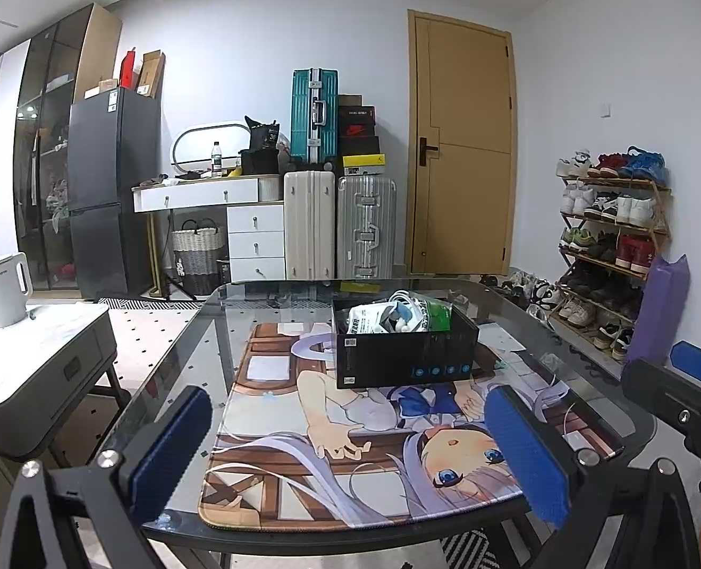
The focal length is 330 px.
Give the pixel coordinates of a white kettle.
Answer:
(8, 288)

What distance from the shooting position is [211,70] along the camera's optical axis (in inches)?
74.09

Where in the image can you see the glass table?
(181,365)

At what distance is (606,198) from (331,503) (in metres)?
1.799

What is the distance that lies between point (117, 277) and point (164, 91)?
4.740 feet

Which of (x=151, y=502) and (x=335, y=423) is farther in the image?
(x=335, y=423)

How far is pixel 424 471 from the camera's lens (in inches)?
9.80

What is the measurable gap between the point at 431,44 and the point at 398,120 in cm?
74.1

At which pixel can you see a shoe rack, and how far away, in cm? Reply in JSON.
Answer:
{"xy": [611, 238], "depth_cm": 128.3}

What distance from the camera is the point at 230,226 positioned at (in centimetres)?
181.5

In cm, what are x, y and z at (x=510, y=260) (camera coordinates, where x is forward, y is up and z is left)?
(253.4, 20.7, -135.4)

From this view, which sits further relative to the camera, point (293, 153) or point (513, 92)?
point (513, 92)

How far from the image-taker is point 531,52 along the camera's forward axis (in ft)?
5.887

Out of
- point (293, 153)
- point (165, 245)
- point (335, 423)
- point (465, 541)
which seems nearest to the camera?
point (335, 423)

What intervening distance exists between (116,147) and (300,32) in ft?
4.992

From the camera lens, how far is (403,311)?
0.413m

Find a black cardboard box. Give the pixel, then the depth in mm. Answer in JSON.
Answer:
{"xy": [404, 360], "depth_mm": 372}

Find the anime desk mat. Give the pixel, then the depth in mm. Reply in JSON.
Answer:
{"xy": [330, 450], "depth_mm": 276}

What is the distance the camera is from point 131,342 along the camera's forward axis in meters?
1.302

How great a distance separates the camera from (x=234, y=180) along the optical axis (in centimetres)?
172.3

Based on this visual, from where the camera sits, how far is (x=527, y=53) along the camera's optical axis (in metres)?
1.842

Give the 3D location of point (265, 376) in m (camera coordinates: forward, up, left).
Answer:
(0.392, -0.116, 0.107)
